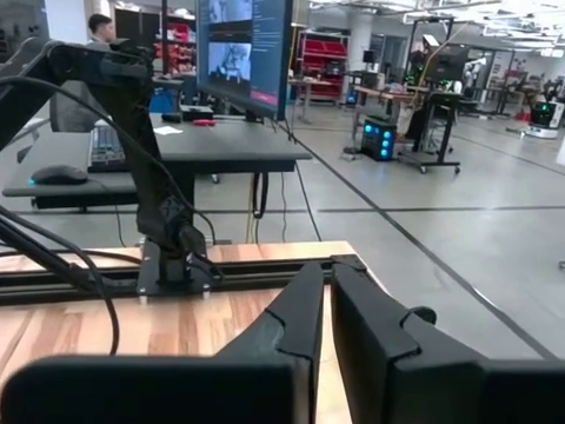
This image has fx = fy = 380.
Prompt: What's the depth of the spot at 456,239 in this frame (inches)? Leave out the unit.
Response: 123.3

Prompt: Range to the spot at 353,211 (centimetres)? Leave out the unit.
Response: 347.8

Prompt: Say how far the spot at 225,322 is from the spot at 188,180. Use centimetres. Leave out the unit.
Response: 52.1

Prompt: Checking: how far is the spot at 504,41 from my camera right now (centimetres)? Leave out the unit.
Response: 559.7

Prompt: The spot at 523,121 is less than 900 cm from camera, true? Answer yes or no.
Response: Yes.

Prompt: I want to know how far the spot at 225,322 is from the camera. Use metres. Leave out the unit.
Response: 0.635

